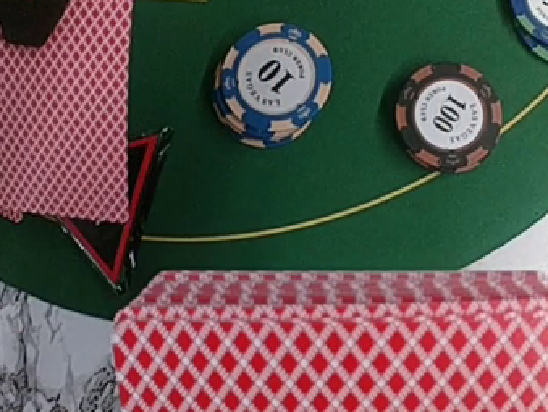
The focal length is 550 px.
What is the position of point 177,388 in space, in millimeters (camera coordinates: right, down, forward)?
(-13, 24, 68)

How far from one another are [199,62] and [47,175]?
7.5cm

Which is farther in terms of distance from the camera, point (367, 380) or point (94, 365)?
point (94, 365)

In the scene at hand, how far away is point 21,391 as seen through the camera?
0.765 feet

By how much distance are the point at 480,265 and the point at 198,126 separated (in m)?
0.12

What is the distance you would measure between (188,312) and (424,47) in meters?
0.17

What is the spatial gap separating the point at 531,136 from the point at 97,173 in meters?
0.16

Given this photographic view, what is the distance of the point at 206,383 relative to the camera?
67mm

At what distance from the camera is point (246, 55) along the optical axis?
193 mm

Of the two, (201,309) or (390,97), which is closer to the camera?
(201,309)

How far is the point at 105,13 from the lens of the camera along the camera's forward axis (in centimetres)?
15.4

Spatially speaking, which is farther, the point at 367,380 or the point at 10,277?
the point at 10,277

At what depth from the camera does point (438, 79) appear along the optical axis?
0.19 meters

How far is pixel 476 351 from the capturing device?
0.204 ft

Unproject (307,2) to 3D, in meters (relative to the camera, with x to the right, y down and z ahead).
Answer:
(0.012, -0.080, 0.205)

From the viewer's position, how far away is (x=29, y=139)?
6.75 inches

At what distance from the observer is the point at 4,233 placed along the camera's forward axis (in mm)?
228

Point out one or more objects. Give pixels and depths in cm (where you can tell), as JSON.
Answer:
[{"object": "black-red triangle marker", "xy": [120, 222]}, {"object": "single card", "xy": [41, 97], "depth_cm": 16.6}]
